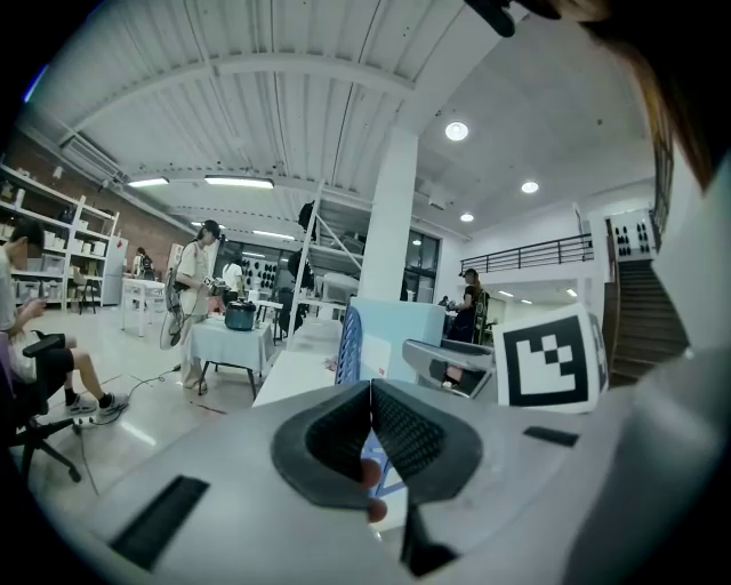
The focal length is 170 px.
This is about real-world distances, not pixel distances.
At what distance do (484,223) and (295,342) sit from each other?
338.77 inches

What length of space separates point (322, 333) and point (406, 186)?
1.79m

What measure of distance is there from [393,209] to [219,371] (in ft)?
8.62

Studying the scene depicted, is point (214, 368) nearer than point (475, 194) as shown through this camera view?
Yes

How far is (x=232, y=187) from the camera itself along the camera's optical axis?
2700 millimetres

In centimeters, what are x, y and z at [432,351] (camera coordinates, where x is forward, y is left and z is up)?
(17.3, -6.9, -6.1)

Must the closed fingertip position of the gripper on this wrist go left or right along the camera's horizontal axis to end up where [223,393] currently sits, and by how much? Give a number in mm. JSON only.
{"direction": "left", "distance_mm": 1485}

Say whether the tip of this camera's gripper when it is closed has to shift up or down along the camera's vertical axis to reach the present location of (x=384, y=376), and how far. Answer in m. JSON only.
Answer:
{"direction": "down", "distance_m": 0.078}

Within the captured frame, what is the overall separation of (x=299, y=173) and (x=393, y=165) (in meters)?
1.96

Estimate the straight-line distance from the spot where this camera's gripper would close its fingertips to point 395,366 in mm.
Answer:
147

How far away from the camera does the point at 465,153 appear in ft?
12.49

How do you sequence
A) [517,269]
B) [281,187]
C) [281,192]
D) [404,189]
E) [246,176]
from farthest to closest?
1. [517,269]
2. [281,192]
3. [281,187]
4. [246,176]
5. [404,189]

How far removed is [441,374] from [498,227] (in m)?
8.39

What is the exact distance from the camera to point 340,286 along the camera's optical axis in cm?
138.4

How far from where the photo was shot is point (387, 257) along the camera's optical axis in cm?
115.5

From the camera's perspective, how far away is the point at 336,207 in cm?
143.3

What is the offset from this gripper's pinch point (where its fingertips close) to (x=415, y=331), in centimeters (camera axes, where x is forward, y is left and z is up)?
(11.5, -5.5, 0.3)

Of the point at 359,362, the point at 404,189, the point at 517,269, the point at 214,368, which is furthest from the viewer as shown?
the point at 517,269

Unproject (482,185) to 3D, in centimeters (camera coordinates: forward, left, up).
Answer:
(481.2, -401.9, 383.1)

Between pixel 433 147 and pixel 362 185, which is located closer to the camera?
pixel 362 185

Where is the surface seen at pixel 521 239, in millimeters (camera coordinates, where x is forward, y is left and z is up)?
(4920, -5597, 2021)

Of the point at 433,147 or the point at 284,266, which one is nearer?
the point at 433,147

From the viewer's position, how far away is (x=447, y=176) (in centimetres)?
496.6

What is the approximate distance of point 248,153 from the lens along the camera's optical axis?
1.79 m

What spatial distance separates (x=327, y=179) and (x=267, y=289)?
4.45 meters

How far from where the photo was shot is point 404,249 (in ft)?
3.90

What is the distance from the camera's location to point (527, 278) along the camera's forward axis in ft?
14.97
